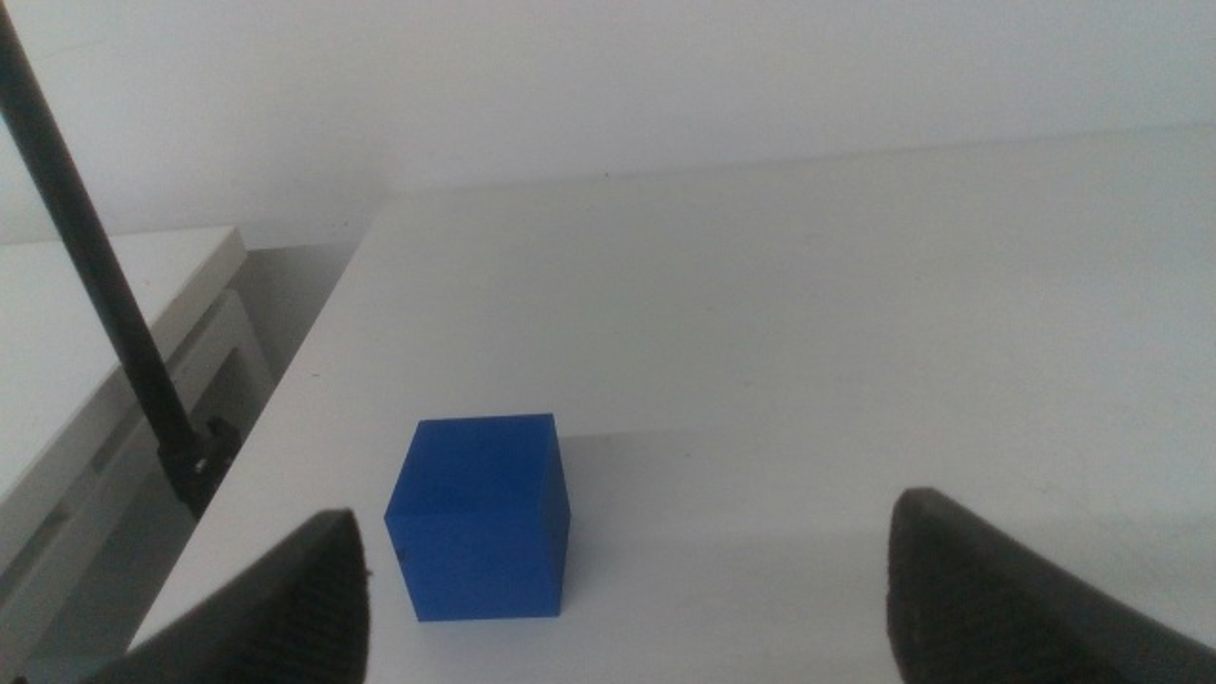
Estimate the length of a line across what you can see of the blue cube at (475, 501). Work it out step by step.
Physical span ≈ 6.4 cm
Endpoints: (472, 419), (481, 618)
Apparent span = √((481 - 472)² + (618 - 419)²) = 199 px
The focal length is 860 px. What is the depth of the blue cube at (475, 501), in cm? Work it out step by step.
Distance from the camera = focal length · physical span / apparent span = 860 · 6.4 / 199 = 27.7 cm
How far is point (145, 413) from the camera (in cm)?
42.3
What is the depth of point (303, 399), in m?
0.405
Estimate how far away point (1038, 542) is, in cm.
29.0
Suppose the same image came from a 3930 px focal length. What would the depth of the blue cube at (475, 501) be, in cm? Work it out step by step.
Distance from the camera = focal length · physical span / apparent span = 3930 · 6.4 / 199 = 126.4 cm
